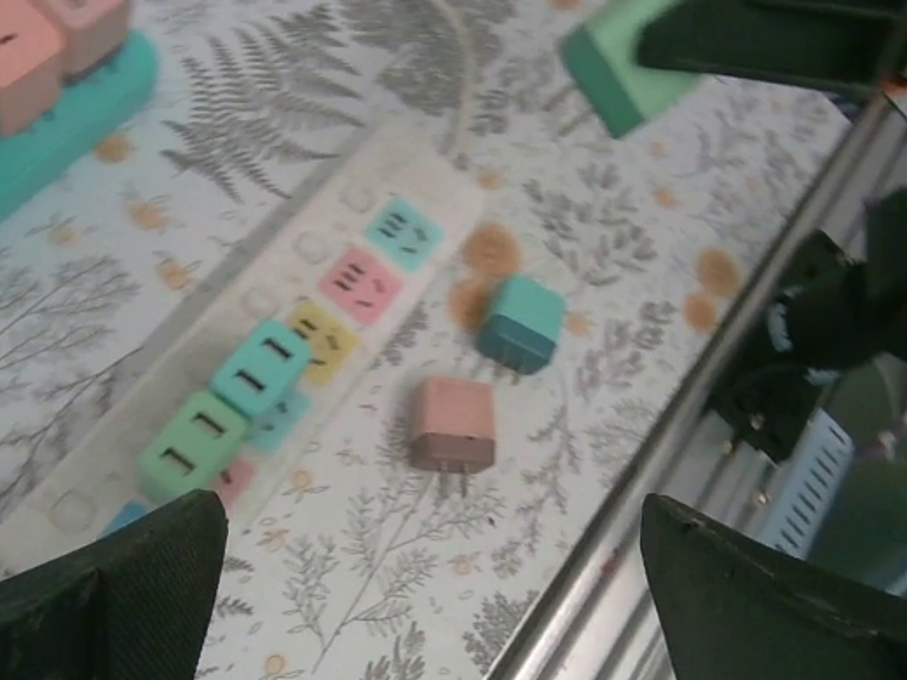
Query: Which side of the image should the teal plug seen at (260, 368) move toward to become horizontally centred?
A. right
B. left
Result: A
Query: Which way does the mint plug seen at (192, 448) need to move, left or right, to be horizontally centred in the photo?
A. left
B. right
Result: B
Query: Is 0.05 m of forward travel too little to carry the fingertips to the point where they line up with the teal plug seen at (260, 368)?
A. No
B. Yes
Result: B
